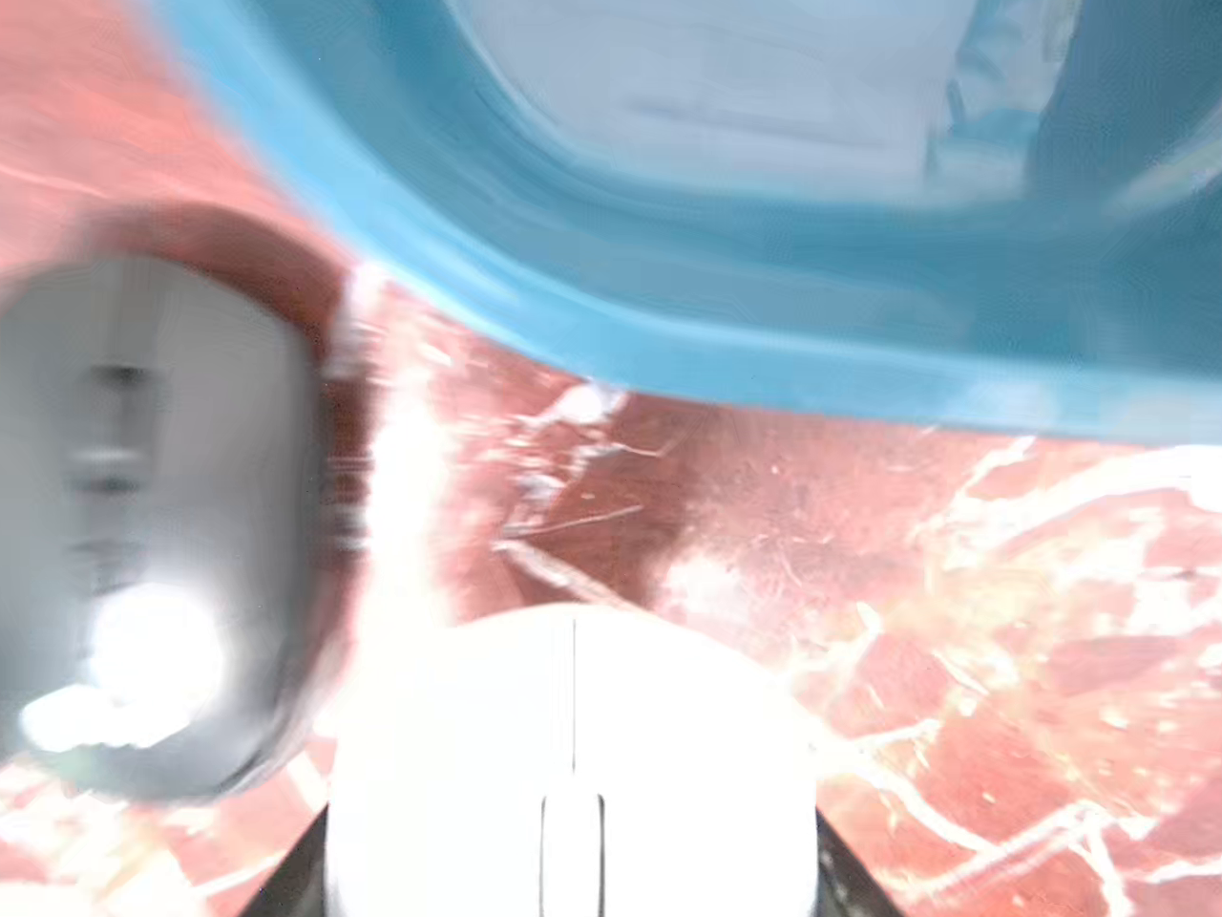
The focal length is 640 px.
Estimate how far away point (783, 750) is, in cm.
7.2
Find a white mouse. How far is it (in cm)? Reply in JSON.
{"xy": [570, 835], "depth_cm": 6.8}
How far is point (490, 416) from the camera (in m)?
0.121
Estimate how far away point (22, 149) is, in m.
0.105
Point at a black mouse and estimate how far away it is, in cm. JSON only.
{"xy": [130, 548], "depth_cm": 10.0}
